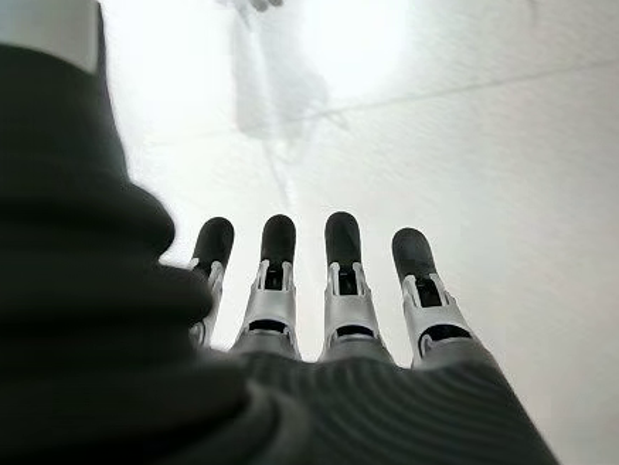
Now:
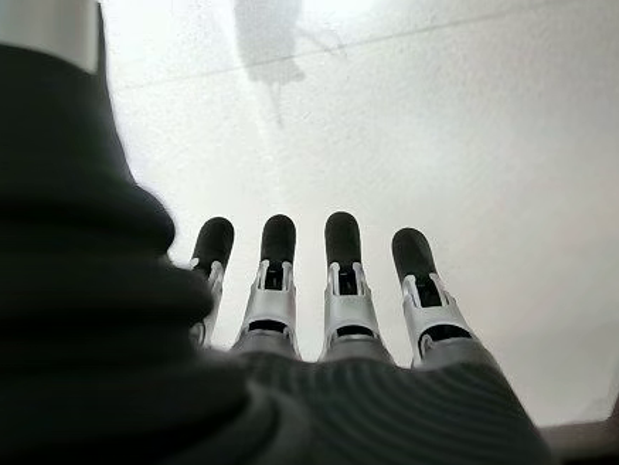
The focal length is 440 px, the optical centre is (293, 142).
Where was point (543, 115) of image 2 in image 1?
[590, 179]
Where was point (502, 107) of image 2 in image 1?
[546, 169]
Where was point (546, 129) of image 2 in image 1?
[594, 194]
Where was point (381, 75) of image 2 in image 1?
[419, 134]
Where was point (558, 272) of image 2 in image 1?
[611, 351]
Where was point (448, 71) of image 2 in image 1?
[489, 131]
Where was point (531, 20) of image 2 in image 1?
[576, 81]
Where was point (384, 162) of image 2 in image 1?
[421, 224]
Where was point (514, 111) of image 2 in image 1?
[560, 173]
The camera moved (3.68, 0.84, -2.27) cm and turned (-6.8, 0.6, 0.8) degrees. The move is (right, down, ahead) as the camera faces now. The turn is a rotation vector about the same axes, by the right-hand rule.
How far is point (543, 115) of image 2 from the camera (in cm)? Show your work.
Same point in image 1: (590, 179)
Lens distortion: too large to triangulate
Depth by eye ≈ 60.1 cm
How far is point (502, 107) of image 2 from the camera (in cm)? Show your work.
Same point in image 1: (546, 169)
Lens distortion: too large to triangulate
Depth by eye ≈ 59.8 cm
